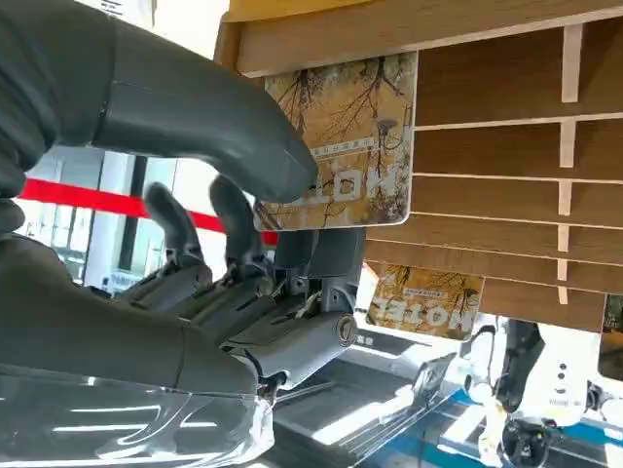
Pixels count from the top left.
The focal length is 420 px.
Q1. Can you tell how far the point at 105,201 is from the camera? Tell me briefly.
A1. Roughly 0.98 metres.

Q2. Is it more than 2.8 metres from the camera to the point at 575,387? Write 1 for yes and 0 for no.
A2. 0

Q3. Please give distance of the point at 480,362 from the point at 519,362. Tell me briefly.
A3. Close to 0.17 metres.

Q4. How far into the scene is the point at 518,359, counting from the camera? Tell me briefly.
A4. Roughly 1.85 metres.

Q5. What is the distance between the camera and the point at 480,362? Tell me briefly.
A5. About 1.85 metres.

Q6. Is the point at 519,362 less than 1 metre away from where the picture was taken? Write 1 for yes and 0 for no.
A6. 0

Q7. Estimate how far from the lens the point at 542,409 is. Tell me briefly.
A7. Roughly 1.76 metres from the viewpoint.

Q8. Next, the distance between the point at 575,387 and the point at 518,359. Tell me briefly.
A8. Just about 0.24 metres.

